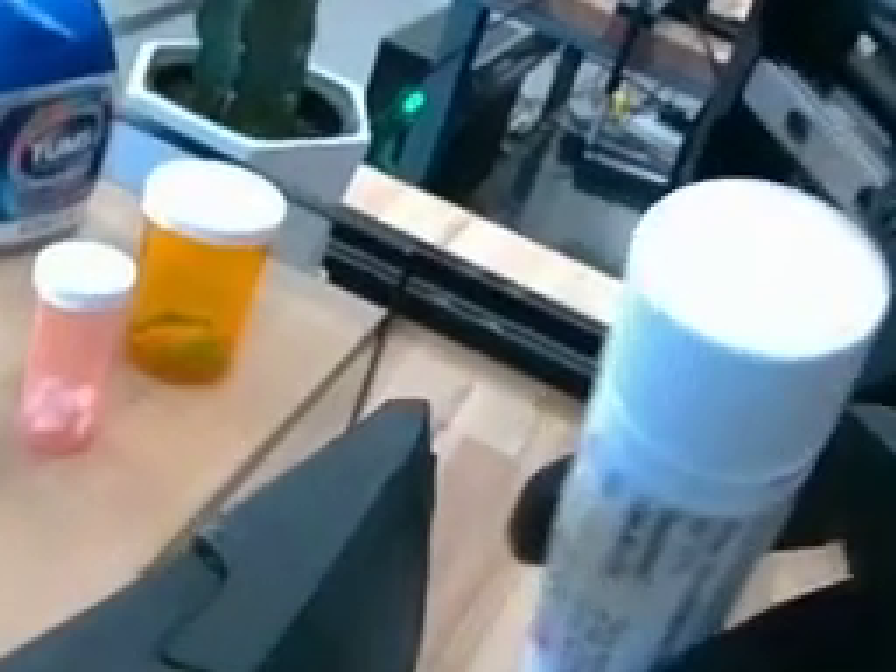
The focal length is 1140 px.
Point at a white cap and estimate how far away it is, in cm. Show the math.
Pixel: (215, 201)
Opposite edges: (146, 194), (285, 211)
Size in the image = √((285 − 146)² + (211 − 194)²) = 140 px
Real size ≈ 4.4 cm
Depth = focal length × real size ÷ size in the image = 1140 × 4.4 ÷ 140 = 35.8 cm
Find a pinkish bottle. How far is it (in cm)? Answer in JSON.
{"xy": [82, 271], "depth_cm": 32.4}
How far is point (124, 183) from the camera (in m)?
0.48
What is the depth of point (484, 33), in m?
1.94
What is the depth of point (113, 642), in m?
0.06
